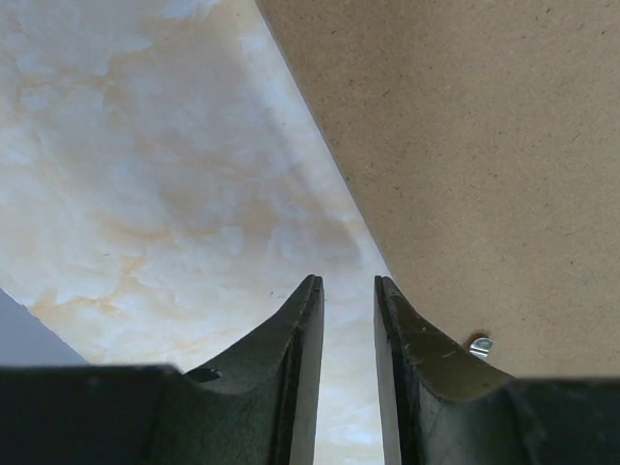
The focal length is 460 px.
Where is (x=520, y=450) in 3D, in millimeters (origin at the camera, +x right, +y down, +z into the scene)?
(15, 16, 32)

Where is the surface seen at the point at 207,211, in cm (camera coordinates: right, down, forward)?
(-3.4, -0.7, 15.7)

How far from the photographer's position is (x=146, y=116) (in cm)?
13.9

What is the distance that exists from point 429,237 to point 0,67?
137 mm

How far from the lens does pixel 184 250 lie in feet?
0.554

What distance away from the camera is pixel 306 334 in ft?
0.332

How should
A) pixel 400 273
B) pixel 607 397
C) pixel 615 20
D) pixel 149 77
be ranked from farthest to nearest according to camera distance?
pixel 400 273 > pixel 149 77 > pixel 615 20 > pixel 607 397

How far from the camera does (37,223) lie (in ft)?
0.557

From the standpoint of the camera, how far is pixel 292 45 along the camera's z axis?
0.396 feet

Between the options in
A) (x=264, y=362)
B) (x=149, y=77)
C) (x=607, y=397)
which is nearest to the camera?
(x=607, y=397)

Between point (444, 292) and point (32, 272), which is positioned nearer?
point (444, 292)

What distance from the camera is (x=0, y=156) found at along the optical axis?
154 mm

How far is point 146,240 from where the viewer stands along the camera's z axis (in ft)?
0.554

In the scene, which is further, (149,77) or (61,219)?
(61,219)

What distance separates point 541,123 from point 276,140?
0.076 meters

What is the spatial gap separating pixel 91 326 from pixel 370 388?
12.3 cm

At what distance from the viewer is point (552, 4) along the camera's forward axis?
106mm

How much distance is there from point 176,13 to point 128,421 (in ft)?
0.374

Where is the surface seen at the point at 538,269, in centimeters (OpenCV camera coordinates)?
(7.9, 1.3, 15.3)

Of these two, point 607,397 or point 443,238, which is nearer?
point 607,397

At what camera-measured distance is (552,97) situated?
11.9 centimetres

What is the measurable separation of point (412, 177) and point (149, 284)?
10.8 centimetres
